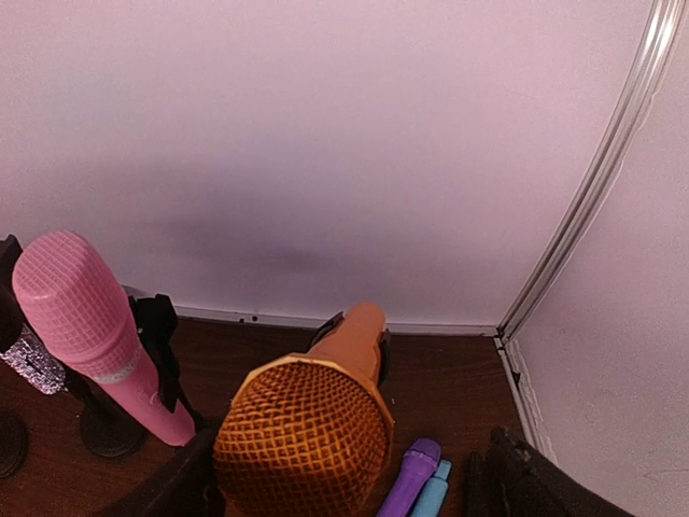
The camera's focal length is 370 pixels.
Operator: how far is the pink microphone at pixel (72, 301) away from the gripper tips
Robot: It's 108 millimetres.
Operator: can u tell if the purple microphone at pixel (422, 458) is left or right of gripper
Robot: That's right.
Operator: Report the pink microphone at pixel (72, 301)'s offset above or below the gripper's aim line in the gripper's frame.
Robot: It's 31 millimetres up in the gripper's frame.
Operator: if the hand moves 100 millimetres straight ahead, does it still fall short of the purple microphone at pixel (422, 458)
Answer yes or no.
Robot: Yes.
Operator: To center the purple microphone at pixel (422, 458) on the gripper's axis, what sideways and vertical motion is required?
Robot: Shift 93 millimetres right and 326 millimetres down.
